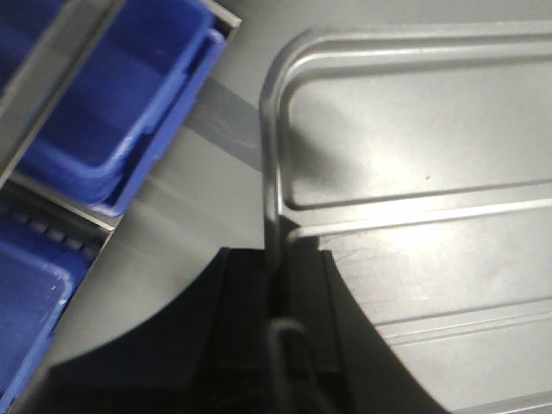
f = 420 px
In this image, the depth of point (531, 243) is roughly 149mm.
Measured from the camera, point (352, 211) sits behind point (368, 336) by 50mm.
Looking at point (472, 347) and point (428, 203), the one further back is point (472, 347).
